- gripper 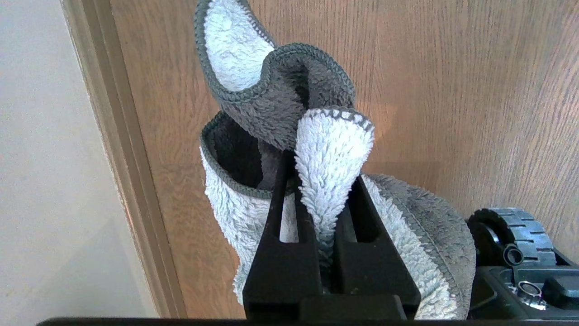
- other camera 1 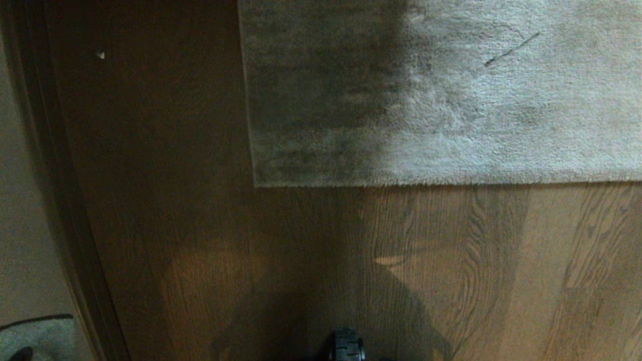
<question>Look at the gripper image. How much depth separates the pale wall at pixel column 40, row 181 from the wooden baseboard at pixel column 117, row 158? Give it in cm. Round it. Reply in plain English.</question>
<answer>11 centimetres.</answer>
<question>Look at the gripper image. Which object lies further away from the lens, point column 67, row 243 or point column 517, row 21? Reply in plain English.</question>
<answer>Point column 517, row 21, it's more distant.</answer>
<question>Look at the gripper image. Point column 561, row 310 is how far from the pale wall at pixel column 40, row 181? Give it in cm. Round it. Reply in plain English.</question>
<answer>Best guess: 58 centimetres.</answer>
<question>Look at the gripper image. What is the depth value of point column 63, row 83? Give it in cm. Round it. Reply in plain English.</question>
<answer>Somewhere near 34 centimetres.</answer>
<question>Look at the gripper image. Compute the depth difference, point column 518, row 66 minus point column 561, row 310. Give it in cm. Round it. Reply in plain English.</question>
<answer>Point column 518, row 66 is 10 centimetres farther back.</answer>
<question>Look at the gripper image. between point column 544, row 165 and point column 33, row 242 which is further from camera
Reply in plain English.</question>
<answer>Point column 544, row 165.</answer>
